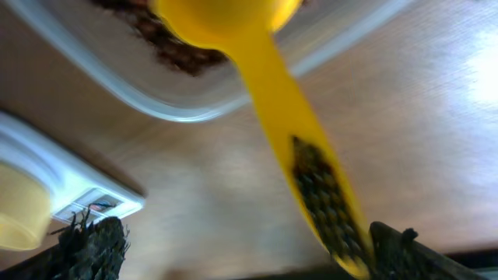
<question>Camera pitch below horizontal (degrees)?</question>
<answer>47°</answer>
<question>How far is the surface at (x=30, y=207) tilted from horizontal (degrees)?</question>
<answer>80°</answer>
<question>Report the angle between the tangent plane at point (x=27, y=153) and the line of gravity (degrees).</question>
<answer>29°</answer>
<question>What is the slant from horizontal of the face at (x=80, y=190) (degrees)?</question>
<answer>3°</answer>
